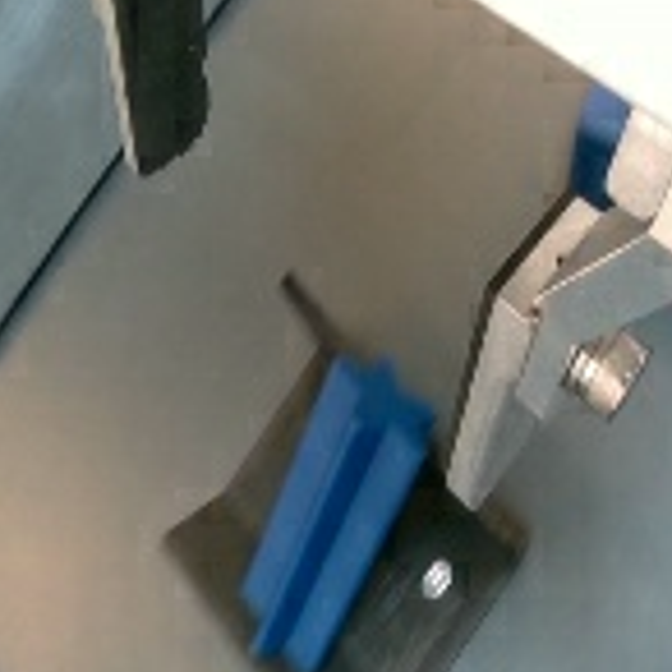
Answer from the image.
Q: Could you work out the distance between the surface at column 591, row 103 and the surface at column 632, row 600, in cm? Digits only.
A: 15.5
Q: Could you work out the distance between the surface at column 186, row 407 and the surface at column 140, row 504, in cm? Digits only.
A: 4.5
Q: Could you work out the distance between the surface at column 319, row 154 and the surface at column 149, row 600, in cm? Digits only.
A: 19.4
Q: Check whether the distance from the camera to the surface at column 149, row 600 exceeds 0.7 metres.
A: No.
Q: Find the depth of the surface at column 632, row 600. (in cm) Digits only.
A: 30.6
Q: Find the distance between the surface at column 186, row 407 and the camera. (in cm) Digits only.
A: 36.8
